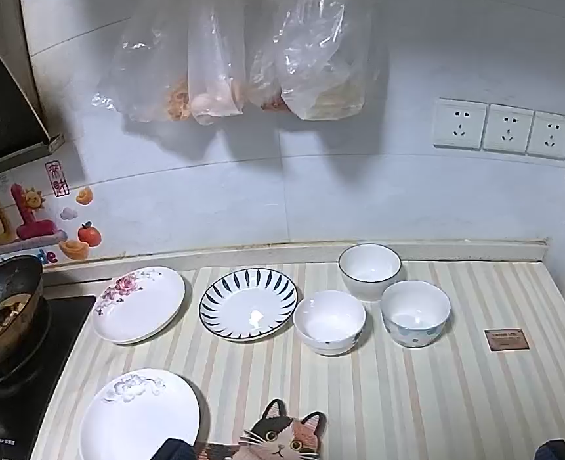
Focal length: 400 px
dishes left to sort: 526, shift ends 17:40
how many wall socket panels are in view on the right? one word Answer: Three
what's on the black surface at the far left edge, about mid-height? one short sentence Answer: It's a dark cooking pan with some food in it.
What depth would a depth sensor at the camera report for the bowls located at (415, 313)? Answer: I'd estimate 68.6 cm.
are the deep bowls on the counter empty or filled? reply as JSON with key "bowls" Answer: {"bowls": "empty"}
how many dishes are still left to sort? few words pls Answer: 526 dishes left
